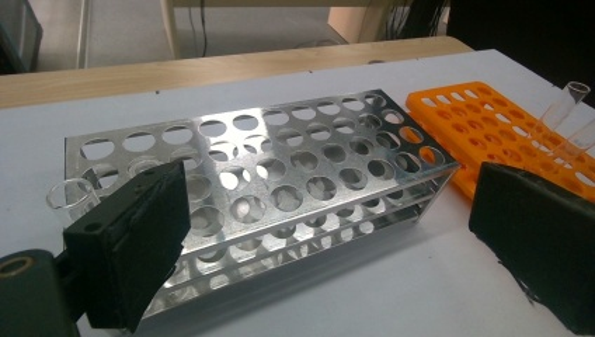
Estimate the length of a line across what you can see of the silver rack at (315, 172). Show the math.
Physical span ≈ 11.4 cm
Edge pixels: (240, 110), (293, 260)
Span in pixels = √((293 − 240)² + (260 − 110)²) = 159 px
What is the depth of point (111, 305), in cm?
6.2
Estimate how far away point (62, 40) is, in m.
1.667
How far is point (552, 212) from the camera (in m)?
0.068
